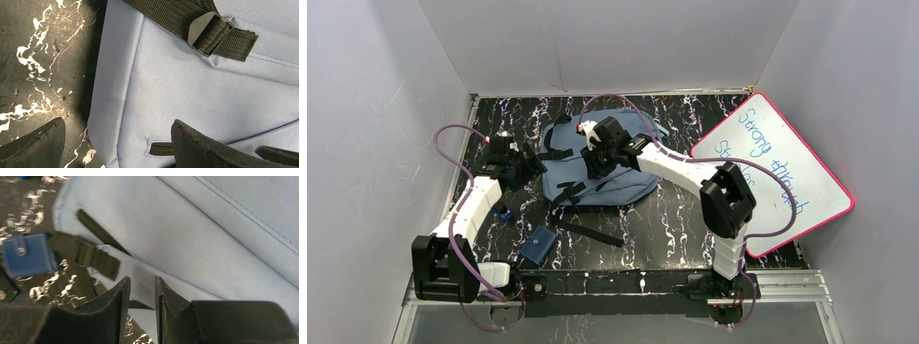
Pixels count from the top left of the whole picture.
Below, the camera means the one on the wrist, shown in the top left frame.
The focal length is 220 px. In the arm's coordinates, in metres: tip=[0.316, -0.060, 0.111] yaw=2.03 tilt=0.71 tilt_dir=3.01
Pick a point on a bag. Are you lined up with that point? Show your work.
Bag: at (213, 89)
Spot straight below the gripper: (96, 104)
Gap right in the picture ~ 0.117 m
Gap up in the picture ~ 0.004 m
Picture right, in the arm's axes = (cos(yaw), sin(yaw)) = (cos(2.03), sin(2.03)) = (-0.443, 0.896)
Picture up, in the arm's axes = (-sin(yaw), cos(yaw)) = (-0.896, -0.443)
Move = gap right * picture right + gap up * picture up = 0.117 * (-0.443, 0.896) + 0.004 * (-0.896, -0.443) = (-0.055, 0.103) m
Target = tip + move = (0.316, -0.060) + (-0.055, 0.103) = (0.261, 0.043) m
Distance to move = sqrt((-0.055)**2 + 0.103**2) = 0.117 m
Lined up (within 0.02 m)? 0.117 >= 0.02, so no
